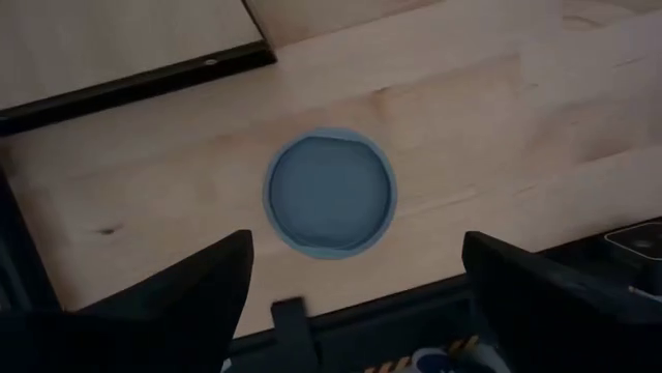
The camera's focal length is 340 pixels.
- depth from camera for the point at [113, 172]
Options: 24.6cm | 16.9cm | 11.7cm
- 24.6cm
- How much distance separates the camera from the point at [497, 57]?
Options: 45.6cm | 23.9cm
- 23.9cm
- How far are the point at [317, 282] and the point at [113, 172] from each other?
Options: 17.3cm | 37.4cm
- 17.3cm
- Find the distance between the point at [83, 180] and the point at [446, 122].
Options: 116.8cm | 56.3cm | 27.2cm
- 27.2cm
